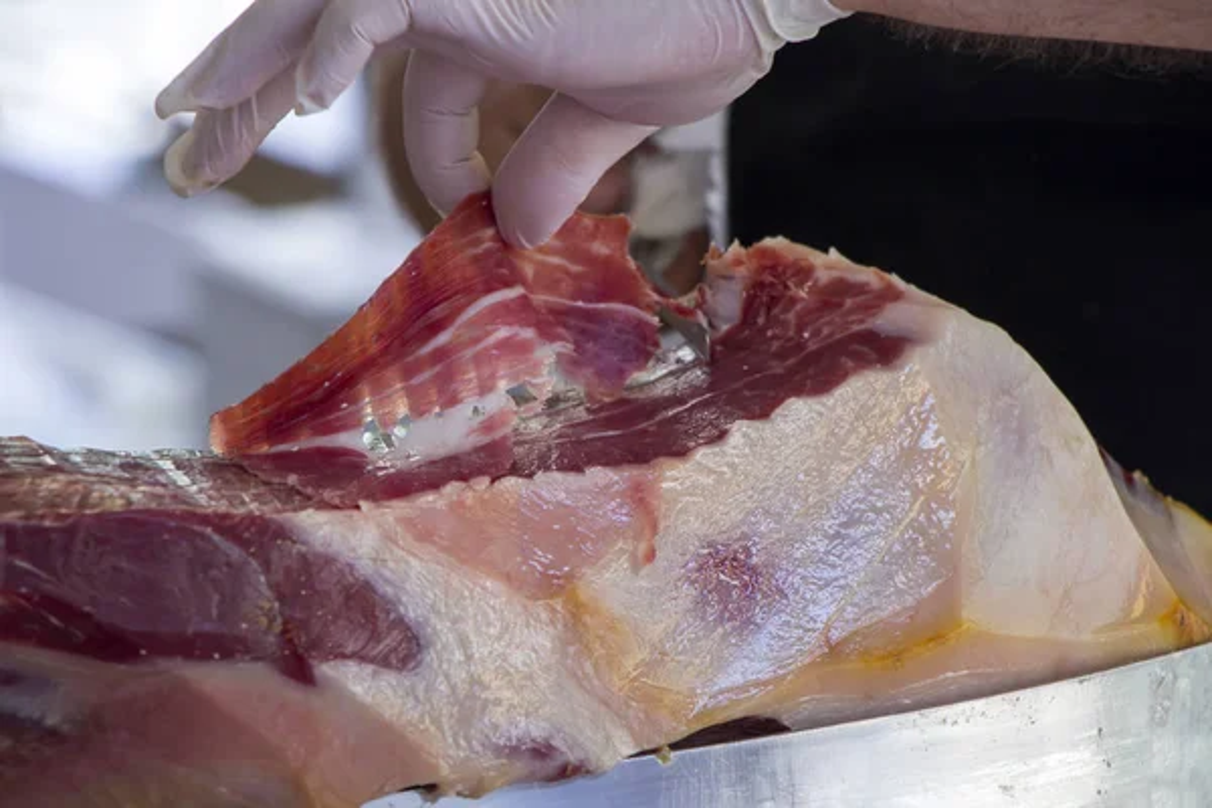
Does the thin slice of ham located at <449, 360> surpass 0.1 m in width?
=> no
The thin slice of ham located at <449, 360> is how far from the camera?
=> Around 55.4 cm.
